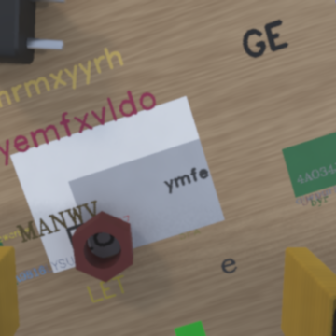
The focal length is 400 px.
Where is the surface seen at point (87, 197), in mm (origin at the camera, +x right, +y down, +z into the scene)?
(-37, 14, 184)

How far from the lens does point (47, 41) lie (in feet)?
0.522

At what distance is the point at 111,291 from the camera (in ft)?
0.626

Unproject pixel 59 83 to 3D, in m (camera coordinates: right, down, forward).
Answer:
(-0.049, -0.038, 0.176)

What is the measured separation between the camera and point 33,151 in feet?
0.589

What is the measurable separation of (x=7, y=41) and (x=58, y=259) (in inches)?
3.98

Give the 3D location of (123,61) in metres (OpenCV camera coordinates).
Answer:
(-0.020, -0.048, 0.177)

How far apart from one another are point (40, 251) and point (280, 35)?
14.7cm

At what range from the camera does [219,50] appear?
17.9cm

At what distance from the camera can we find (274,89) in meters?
0.183

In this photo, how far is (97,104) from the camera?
0.179m

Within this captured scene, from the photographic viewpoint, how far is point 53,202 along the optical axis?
183 millimetres

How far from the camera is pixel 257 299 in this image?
0.196 metres

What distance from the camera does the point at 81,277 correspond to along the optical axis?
0.620 feet
